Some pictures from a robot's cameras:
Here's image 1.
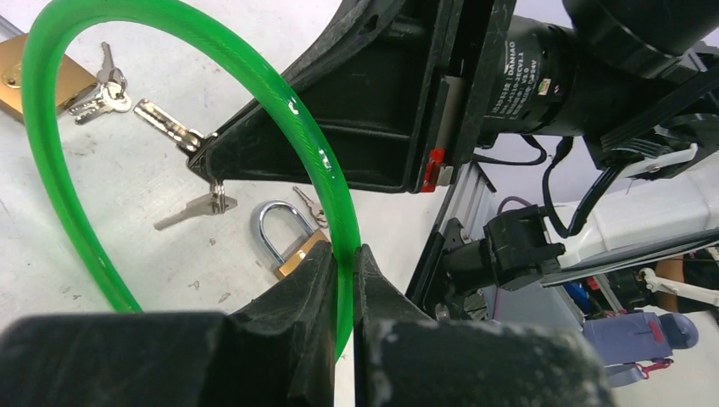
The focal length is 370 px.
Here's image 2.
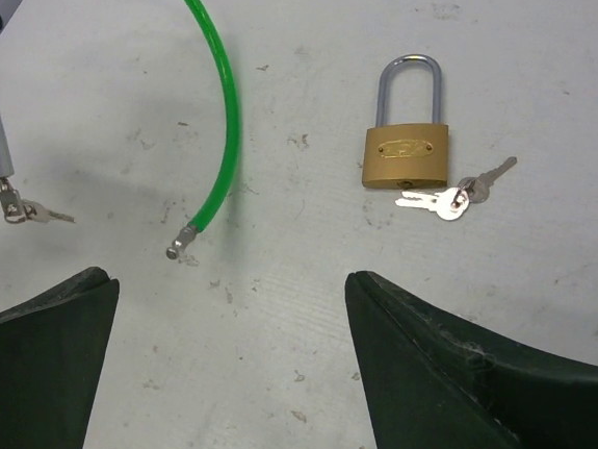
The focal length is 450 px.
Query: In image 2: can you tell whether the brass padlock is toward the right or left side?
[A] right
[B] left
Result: A
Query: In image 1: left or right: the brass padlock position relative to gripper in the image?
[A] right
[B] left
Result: B
